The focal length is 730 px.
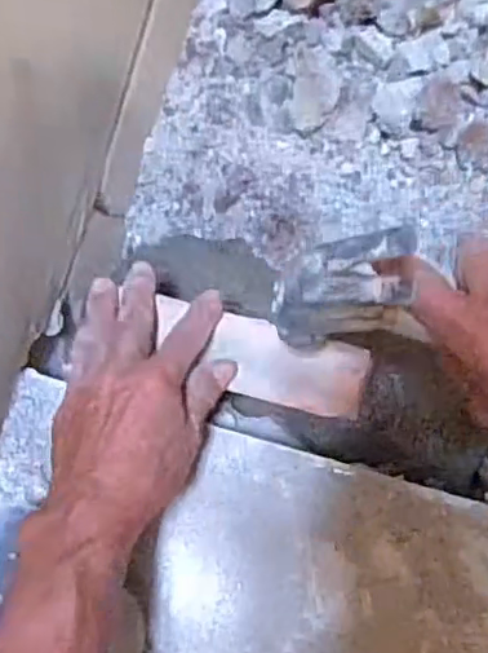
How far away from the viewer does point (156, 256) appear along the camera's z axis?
1.798 ft

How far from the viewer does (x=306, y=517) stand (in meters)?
0.437

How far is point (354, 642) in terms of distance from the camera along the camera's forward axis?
1.395 ft

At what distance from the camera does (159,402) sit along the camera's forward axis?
387 mm

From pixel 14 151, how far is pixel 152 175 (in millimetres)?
164

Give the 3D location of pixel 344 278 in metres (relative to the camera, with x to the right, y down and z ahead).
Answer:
(0.040, -0.018, 0.296)

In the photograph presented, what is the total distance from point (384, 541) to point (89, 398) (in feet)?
0.628

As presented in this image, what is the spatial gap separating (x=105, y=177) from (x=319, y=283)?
0.244 metres

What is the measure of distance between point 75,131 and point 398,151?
0.228m

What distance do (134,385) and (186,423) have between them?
3.5 centimetres

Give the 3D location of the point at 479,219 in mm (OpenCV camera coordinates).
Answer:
(169, -75, 530)

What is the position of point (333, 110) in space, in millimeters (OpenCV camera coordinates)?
(65, -150, 540)

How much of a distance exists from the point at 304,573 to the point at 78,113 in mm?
300

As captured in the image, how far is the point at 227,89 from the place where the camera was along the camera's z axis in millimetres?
553

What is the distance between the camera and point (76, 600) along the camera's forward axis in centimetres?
31.9

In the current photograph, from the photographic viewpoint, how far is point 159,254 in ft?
1.803

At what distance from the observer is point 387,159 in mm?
546

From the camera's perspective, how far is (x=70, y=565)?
0.327 m
